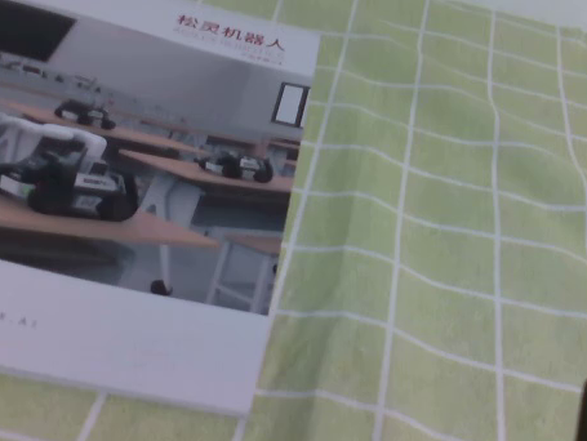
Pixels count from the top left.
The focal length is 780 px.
Operator: Point <448, 156> or point <186, 409>: which one is farther away from the camera?
Robot: Point <448, 156>.
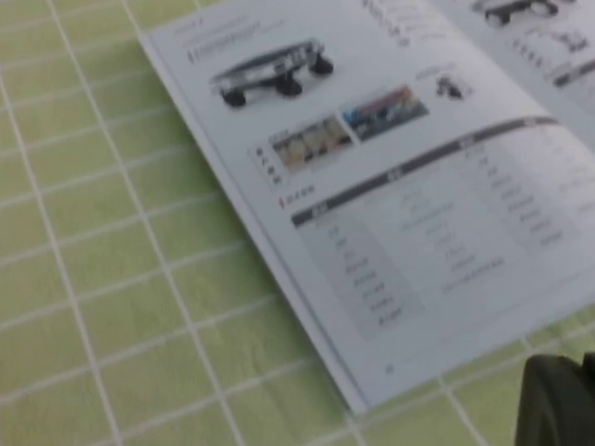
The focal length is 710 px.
Operator: Point <525, 62> or point <251, 424>: which one is farther away from the camera?
Robot: Point <525, 62>.
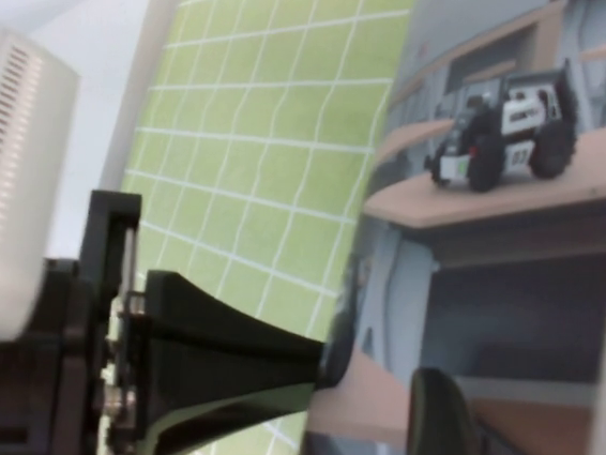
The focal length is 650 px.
Operator: Point <14, 254> or point <352, 64>: which one is farther away from the camera?
Robot: Point <352, 64>.
